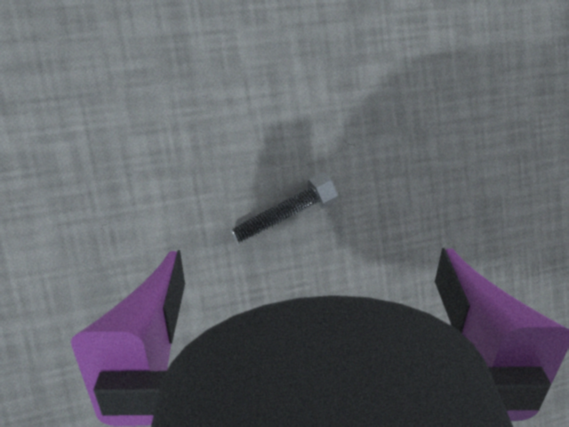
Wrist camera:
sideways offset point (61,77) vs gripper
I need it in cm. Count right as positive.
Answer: -9.2
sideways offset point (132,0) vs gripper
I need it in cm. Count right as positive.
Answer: -6.6
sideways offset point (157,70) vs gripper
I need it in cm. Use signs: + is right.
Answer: -5.7
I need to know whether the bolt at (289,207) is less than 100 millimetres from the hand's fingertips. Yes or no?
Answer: Yes.
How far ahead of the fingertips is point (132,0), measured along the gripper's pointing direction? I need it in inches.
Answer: 3.4
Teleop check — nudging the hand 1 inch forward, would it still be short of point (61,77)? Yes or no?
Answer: Yes.
